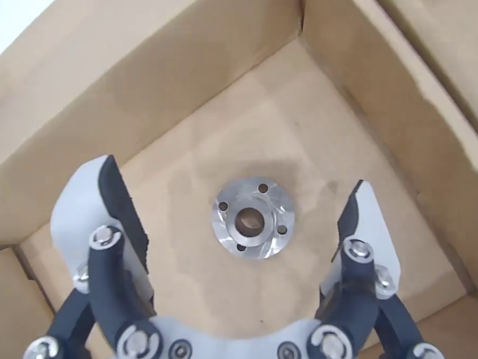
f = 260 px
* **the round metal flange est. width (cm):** 5.6
